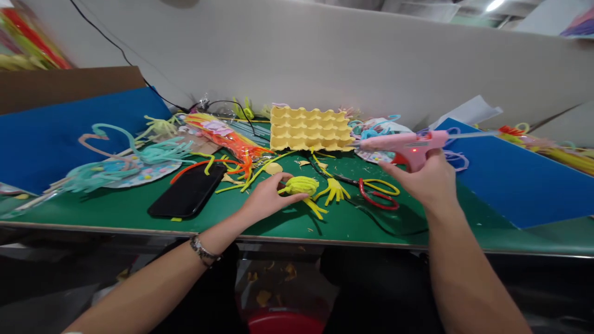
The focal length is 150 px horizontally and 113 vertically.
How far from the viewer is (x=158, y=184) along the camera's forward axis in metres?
0.31

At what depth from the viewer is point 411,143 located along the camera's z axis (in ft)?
0.69

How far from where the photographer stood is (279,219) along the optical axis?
270 mm

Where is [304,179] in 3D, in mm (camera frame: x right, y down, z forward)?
(23, 32, 264)

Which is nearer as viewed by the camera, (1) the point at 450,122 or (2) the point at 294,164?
(2) the point at 294,164

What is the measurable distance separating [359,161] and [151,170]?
21.15 inches

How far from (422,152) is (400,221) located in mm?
184

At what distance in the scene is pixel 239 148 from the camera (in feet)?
1.19

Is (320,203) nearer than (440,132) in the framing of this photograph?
No

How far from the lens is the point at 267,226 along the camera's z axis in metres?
0.26

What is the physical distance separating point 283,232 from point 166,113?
0.62 meters

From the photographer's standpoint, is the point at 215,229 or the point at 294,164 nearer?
the point at 215,229

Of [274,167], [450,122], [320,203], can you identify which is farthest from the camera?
[450,122]

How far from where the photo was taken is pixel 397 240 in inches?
10.09

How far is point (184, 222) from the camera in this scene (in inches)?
9.87

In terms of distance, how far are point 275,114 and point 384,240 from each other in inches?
19.56

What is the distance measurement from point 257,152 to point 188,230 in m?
0.25

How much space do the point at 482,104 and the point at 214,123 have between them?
752 millimetres

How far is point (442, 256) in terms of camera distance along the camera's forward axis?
19.5 centimetres

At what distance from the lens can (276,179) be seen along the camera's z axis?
0.26 metres

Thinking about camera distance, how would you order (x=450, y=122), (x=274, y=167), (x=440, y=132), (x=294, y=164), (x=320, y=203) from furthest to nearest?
(x=450, y=122)
(x=294, y=164)
(x=274, y=167)
(x=320, y=203)
(x=440, y=132)

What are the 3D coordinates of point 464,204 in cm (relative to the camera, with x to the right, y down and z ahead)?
(43.6, 12.9, 37.3)

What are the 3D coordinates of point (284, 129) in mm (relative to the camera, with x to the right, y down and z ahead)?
(-23, -150, 448)
